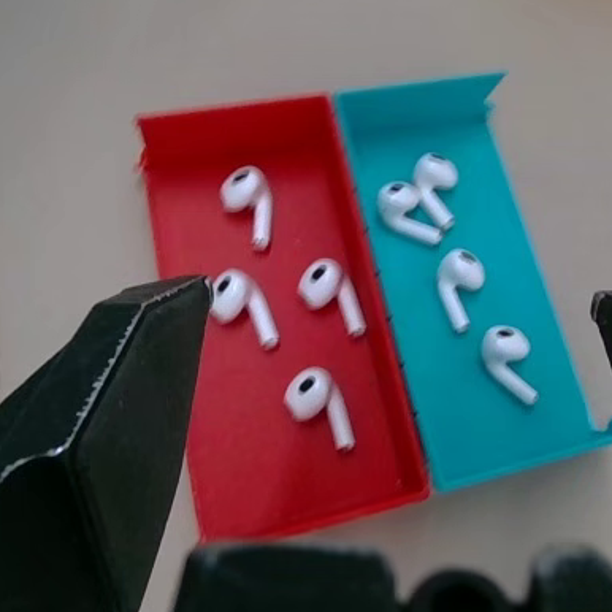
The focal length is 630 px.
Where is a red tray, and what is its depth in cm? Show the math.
Location: (268, 476)
Endpoints: (244, 104), (317, 526)
Size in the image = sqrt((317 - 244)^2 + (526 - 104)^2) = 428 px
Actual size: about 15.1 cm
Depth = focal length * actual size / size in the image = 630 * 15.1 / 428 = 22.2 cm
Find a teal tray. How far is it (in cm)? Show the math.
Location: (481, 436)
Endpoints: (432, 81), (533, 465)
Size in the image = sqrt((533 - 432)^2 + (465 - 81)^2) = 397 px
Actual size: about 15.4 cm
Depth = focal length * actual size / size in the image = 630 * 15.4 / 397 = 24.4 cm
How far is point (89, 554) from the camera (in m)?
0.06
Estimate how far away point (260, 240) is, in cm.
23.7
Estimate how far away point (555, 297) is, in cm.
25.3
